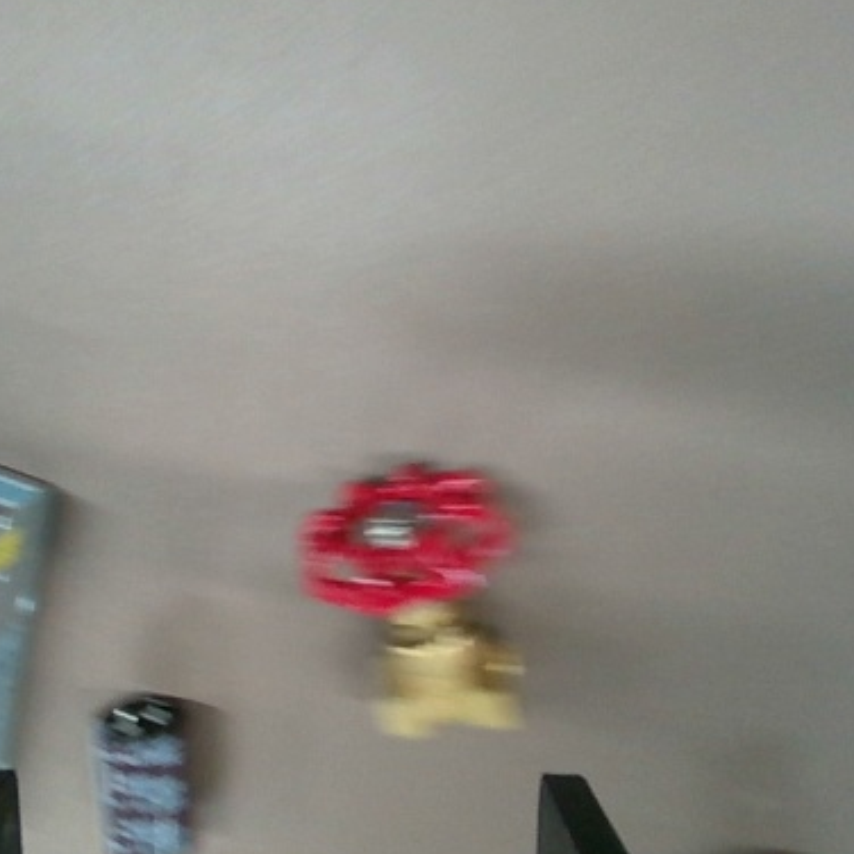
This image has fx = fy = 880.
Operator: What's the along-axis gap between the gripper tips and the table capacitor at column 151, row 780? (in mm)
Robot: 96 mm
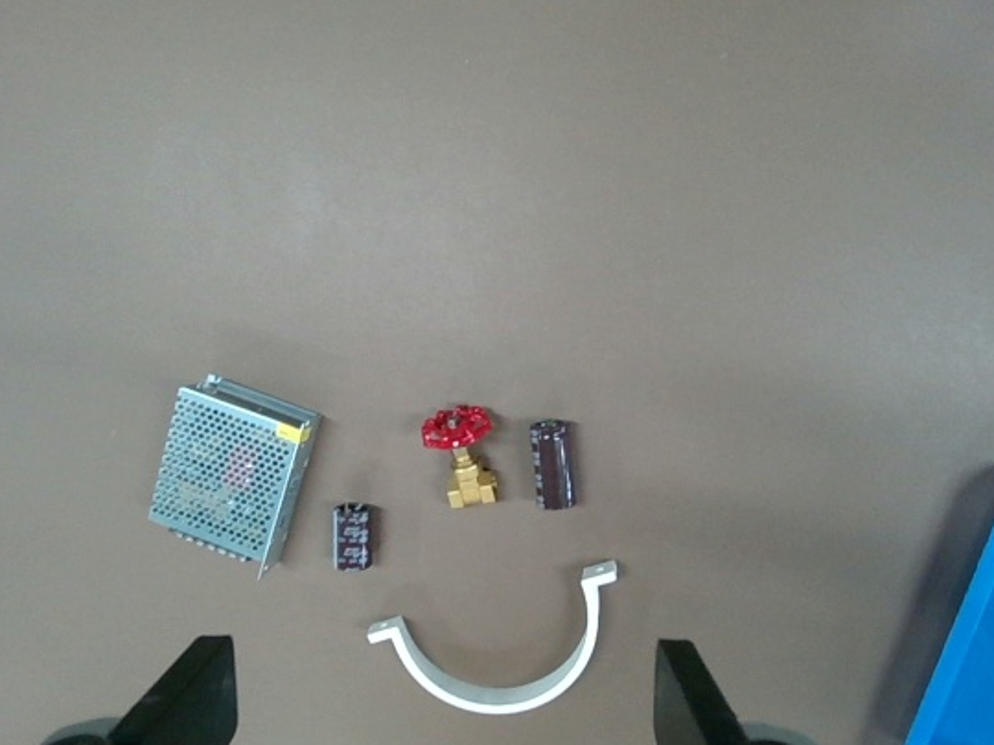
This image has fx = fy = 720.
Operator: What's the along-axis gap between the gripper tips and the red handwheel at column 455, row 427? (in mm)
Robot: 344 mm
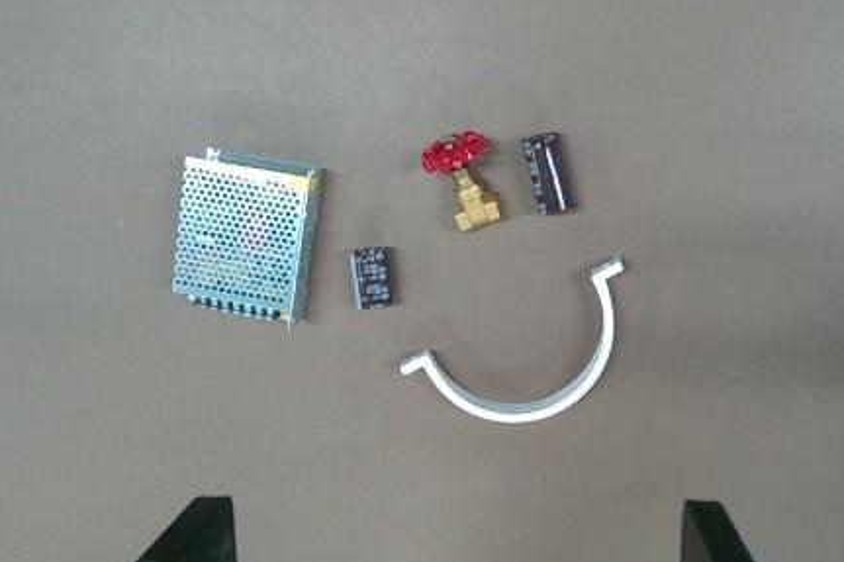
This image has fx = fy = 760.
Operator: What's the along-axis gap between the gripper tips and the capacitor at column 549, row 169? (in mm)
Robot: 430 mm
